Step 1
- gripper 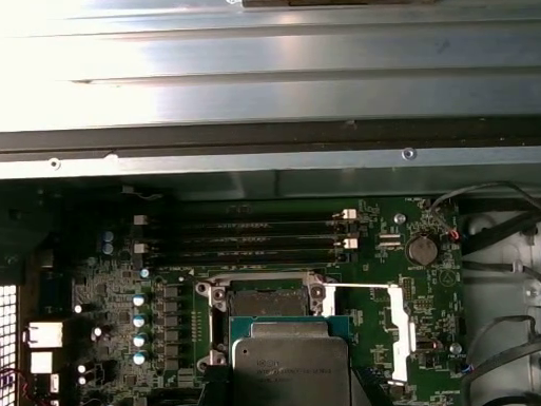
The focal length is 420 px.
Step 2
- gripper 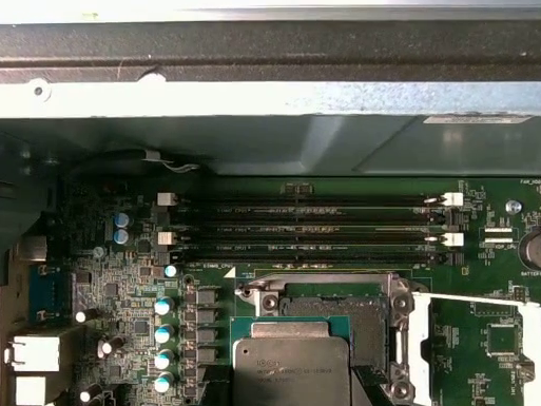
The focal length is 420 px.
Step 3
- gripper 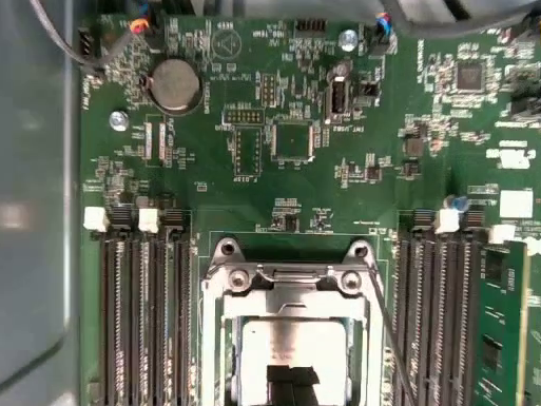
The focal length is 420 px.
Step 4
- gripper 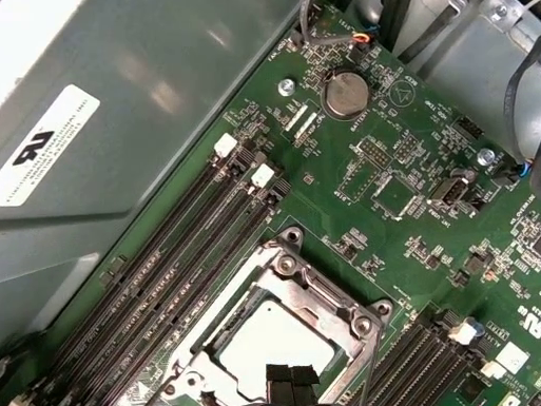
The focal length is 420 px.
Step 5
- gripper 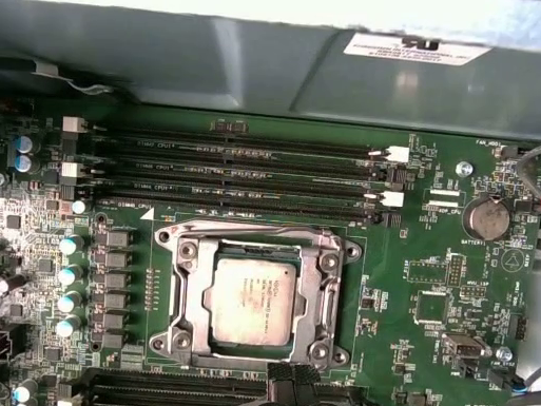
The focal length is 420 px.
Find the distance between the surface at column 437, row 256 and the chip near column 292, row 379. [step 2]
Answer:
4.3 inches
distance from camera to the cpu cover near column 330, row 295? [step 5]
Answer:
8.0 inches
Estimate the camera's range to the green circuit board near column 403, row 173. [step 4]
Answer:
7.9 inches
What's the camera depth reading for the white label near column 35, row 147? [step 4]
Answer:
3.3 inches
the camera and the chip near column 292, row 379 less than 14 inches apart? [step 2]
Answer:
yes
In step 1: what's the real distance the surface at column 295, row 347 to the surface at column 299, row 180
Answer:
4.5 inches
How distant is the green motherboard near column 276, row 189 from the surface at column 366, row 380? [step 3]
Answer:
3.6 inches
